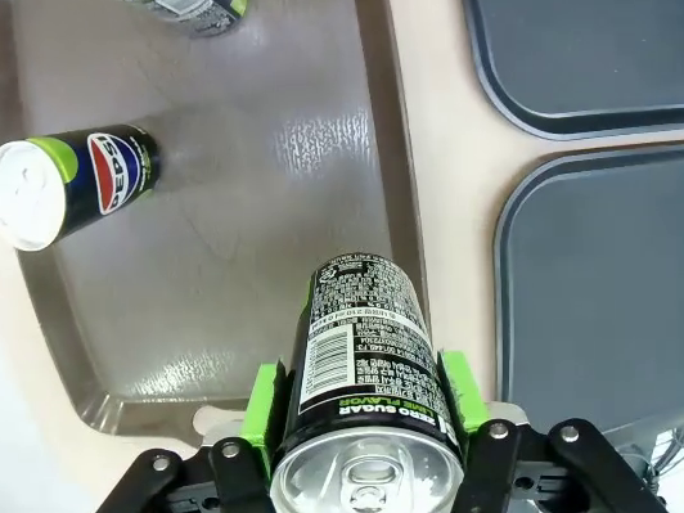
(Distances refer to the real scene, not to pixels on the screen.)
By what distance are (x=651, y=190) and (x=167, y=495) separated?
0.394 metres

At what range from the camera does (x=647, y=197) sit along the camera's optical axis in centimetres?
32.8

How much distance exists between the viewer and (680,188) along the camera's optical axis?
12.97 inches

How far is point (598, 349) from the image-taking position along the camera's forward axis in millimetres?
363

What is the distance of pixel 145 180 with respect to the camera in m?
0.267

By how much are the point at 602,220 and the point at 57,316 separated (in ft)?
1.385

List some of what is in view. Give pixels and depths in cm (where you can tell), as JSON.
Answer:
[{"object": "brown tray", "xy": [277, 185], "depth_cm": 29.3}, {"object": "black drink can", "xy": [365, 354]}]

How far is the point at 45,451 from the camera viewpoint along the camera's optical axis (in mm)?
351

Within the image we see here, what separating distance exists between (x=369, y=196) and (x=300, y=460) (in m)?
0.219

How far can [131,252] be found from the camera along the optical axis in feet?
0.958

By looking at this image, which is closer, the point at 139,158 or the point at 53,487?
the point at 139,158

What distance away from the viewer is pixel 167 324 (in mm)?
309

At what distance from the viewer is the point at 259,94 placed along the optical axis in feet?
0.903

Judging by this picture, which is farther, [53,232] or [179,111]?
[179,111]

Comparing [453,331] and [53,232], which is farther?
[453,331]

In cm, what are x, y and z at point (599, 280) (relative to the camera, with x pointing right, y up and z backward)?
(21.2, -2.1, -34.3)

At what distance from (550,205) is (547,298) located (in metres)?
0.074

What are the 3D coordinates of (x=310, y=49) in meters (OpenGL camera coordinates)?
(-0.019, 0.129, -0.272)
